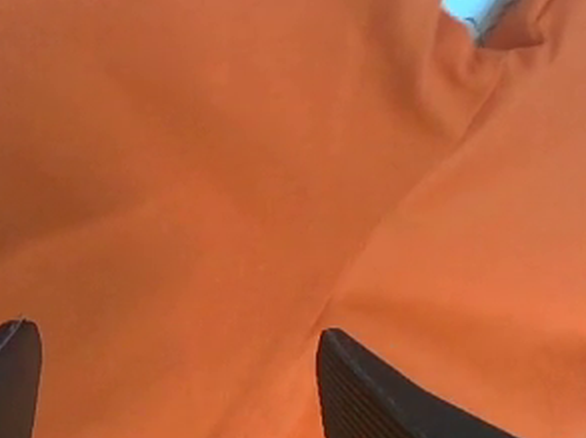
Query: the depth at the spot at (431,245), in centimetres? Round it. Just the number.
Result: 23
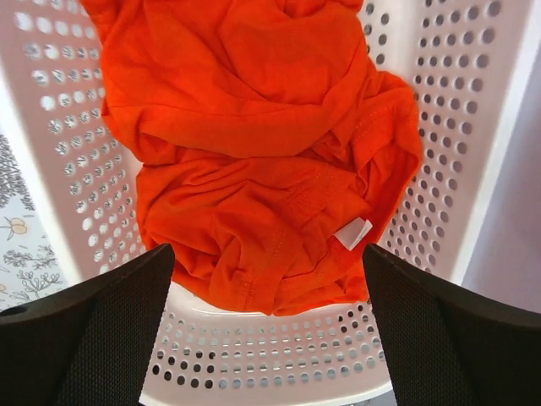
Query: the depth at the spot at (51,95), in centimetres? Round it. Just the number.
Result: 16
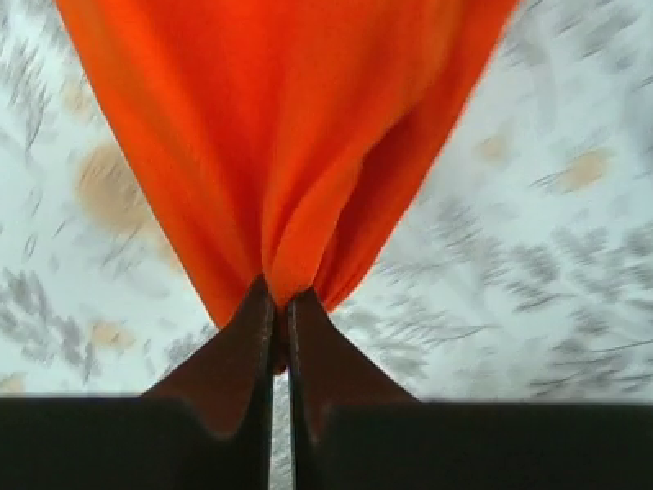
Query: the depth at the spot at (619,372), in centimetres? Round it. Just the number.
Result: 32
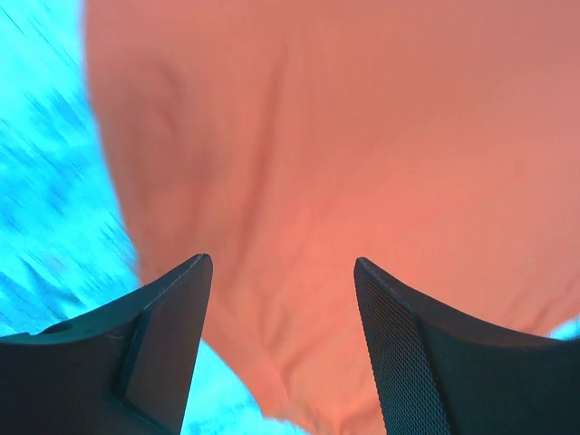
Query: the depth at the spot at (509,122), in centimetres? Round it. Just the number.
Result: 29
